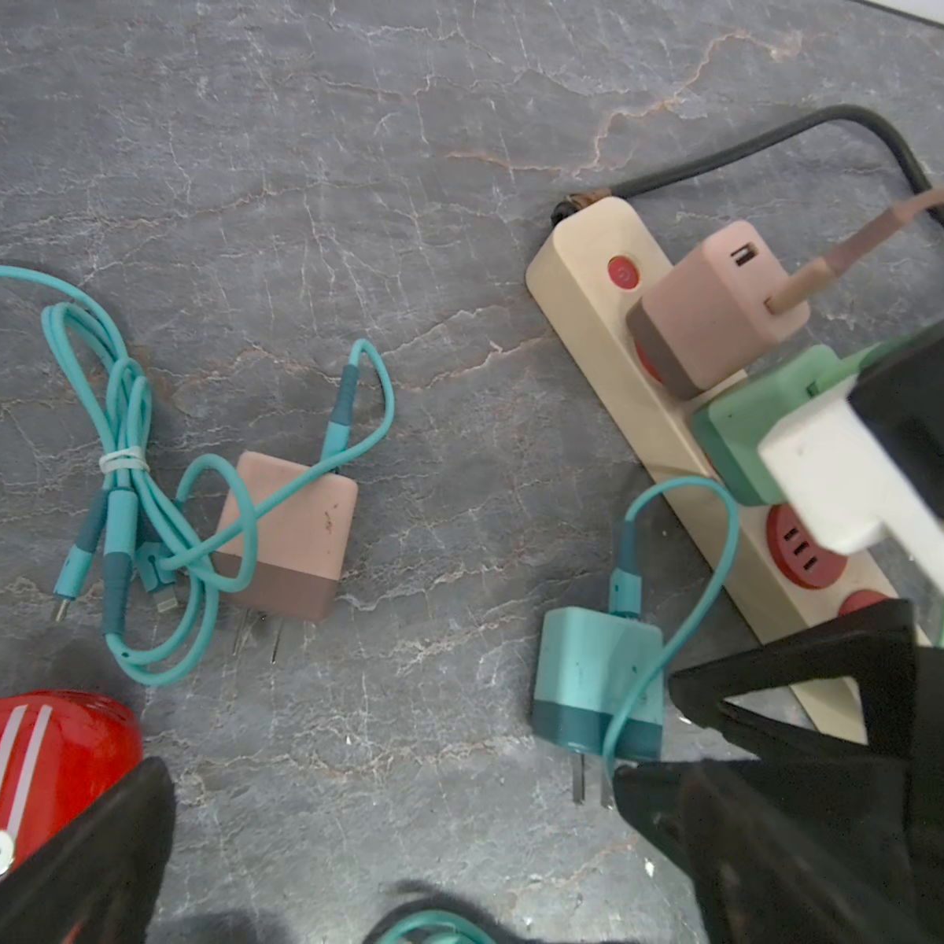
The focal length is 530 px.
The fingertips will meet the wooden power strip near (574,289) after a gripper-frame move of 0.060 m to the right, 0.054 m up and 0.167 m forward.
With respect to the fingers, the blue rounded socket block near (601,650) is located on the right.
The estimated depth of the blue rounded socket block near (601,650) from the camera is 0.186 m.
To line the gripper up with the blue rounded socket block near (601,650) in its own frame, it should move 0.060 m to the right and 0.047 m down.
